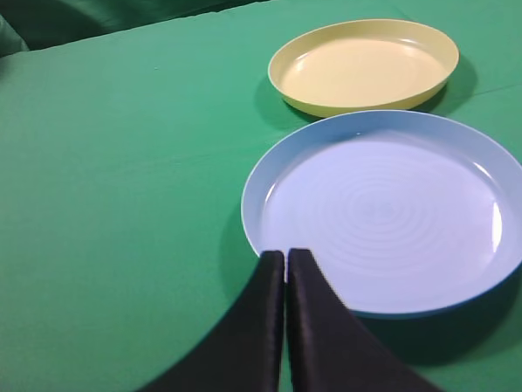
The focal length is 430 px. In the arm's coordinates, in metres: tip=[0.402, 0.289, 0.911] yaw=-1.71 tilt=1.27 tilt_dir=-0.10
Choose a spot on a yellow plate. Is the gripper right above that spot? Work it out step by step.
Yellow plate: pixel (363, 65)
Going straight down, the gripper lands: below the image
Error right in the image ≈ 0.077 m
Error up in the image ≈ 0.394 m
Image right, in the arm's axes = (cos(yaw), sin(yaw)) = (cos(-1.71), sin(-1.71)) = (-0.139, -0.990)
Image up, in the arm's axes = (-sin(yaw), cos(yaw)) = (0.990, -0.139)
Move = error right · image right + error up · image up = 0.077 · (-0.139, -0.990) + 0.394 · (0.990, -0.139) = (0.379, -0.131) m
Goal = tip + move = (0.402, 0.289) + (0.379, -0.131) = (0.781, 0.158) m
Length of the move = √(0.379² + (-0.131)²) = 0.401 m
Lined up (within 0.02 m)? 0.401 ≥ 0.02, so no
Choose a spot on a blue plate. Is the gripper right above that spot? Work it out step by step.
Blue plate: pixel (393, 209)
Going straight down, the gripper lands: below the image
Error right in the image ≈ 0.066 m
Error up in the image ≈ 0.158 m
Image right, in the arm's axes = (cos(yaw), sin(yaw)) = (cos(-1.71), sin(-1.71)) = (-0.139, -0.990)
Image up, in the arm's axes = (-sin(yaw), cos(yaw)) = (0.990, -0.139)
Move = error right · image right + error up · image up = 0.066 · (-0.139, -0.990) + 0.158 · (0.990, -0.139) = (0.147, -0.087) m
Goal = tip + move = (0.402, 0.289) + (0.147, -0.087) = (0.549, 0.202) m
Length of the move = √(0.147² + (-0.087)²) = 0.171 m
Lined up (within 0.02 m)? 0.171 ≥ 0.02, so no
